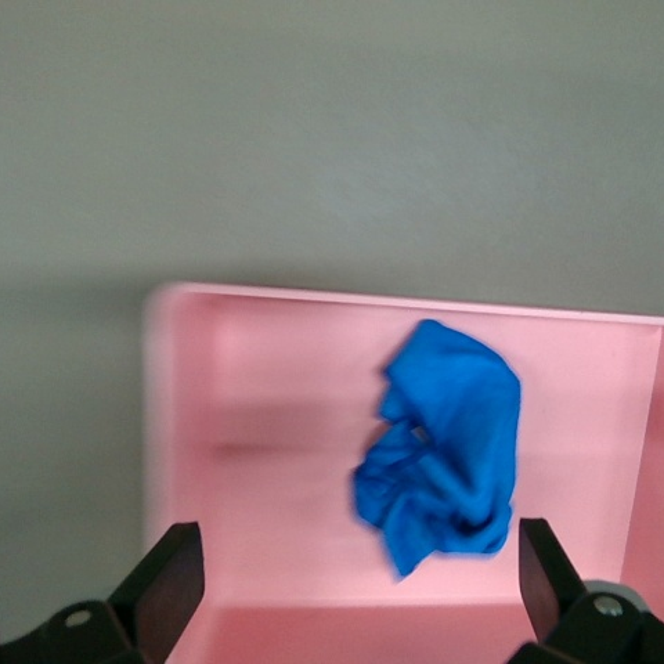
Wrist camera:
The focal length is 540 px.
* **the cloth at pixel [441, 443] size along longest axis:** 0.150 m
* **the cloth at pixel [441, 443] grasp width:** 0.090 m
* **lens-to-cloth at pixel [441, 443] distance:** 0.337 m
